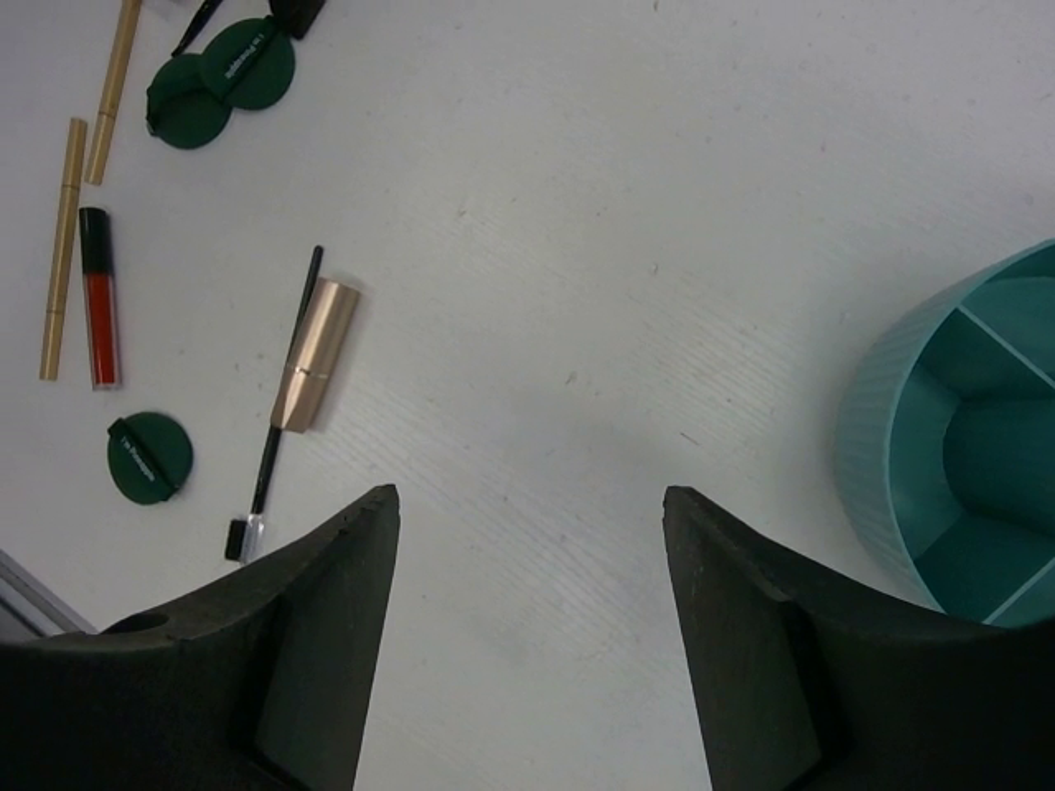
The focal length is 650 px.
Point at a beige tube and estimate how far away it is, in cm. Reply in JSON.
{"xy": [315, 355], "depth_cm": 32.4}
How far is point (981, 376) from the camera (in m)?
0.22
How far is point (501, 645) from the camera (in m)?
0.32
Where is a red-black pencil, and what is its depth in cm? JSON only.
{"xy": [99, 297], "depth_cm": 35.8}
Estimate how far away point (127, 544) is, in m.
0.36
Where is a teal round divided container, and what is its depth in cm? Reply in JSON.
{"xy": [973, 462], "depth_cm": 23.4}
